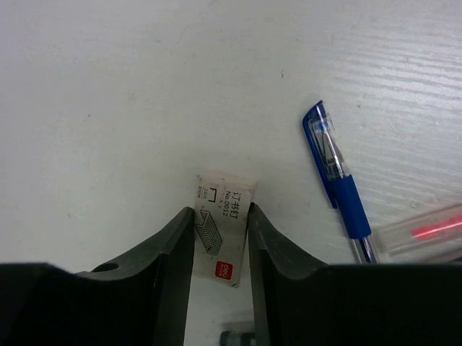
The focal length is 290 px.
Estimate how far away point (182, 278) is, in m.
0.10
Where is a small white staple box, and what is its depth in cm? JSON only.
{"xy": [225, 194], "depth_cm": 13.4}
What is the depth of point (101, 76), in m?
0.17
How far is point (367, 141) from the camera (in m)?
0.13
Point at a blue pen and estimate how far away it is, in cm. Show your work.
Location: (336, 176)
Edge pixels: (326, 190), (353, 180)
Apparent span = sqrt((353 - 326)**2 + (190 - 180)**2) = 29 px
Real span ~ 1.3 cm
Depth = focal length * real span / apparent span = 290 * 1.3 / 29 = 13.0 cm
